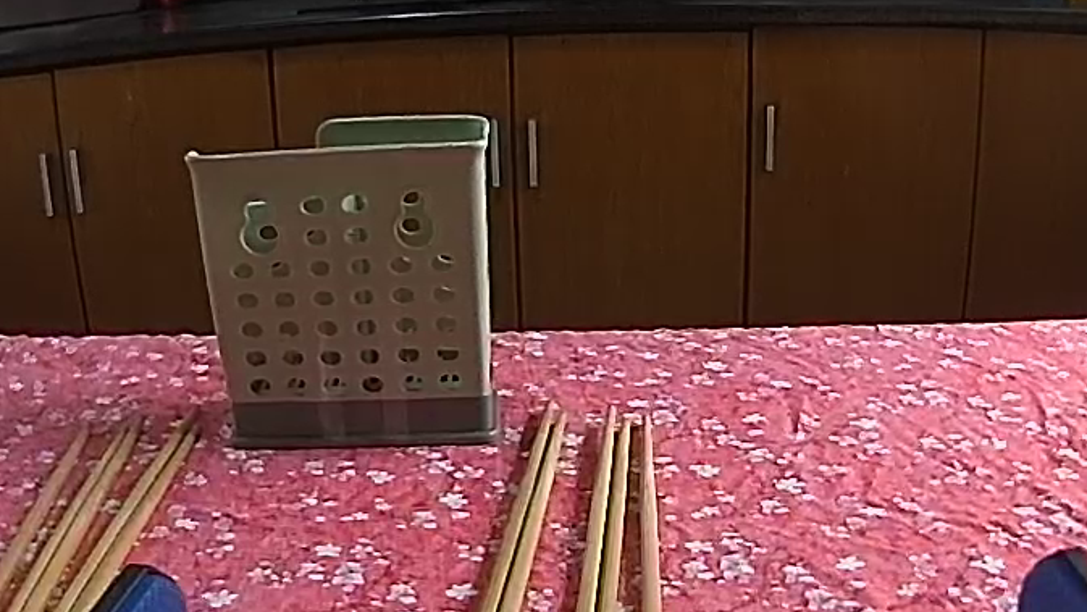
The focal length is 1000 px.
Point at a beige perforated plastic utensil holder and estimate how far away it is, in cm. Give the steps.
Position in the image: (351, 249)
Edge pixels: (209, 287), (489, 277)
Size in pixels = √((489 − 209)² + (287 − 277)²) = 280 px
Real size ≈ 13.0 cm
Distance = focal length × real size / size in pixels = 1000 × 13.0 / 280 = 46.4 cm
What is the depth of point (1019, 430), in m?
0.47
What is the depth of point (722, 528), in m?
0.40
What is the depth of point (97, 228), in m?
1.53
